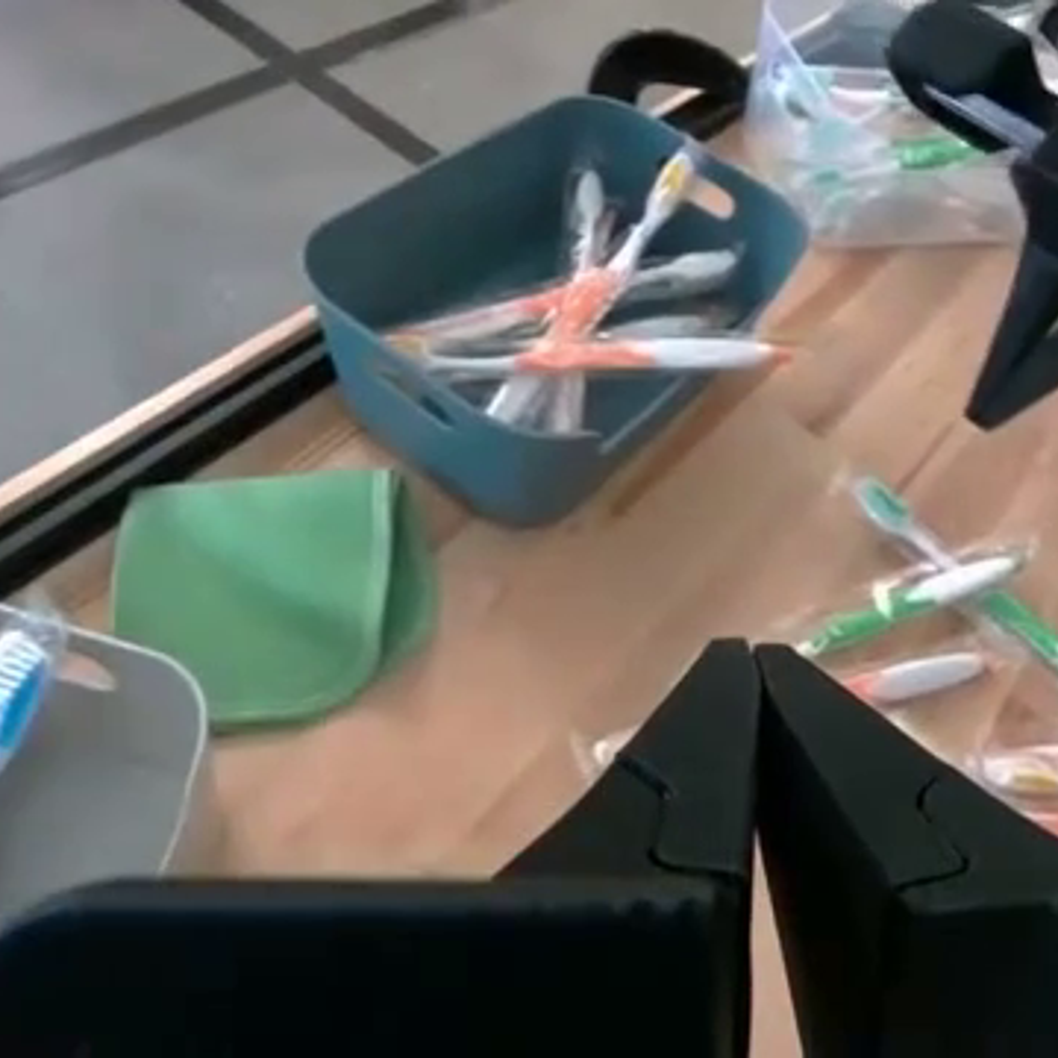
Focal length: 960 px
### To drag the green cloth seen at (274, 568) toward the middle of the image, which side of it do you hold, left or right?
right

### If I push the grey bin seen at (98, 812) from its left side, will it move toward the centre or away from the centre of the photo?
toward the centre

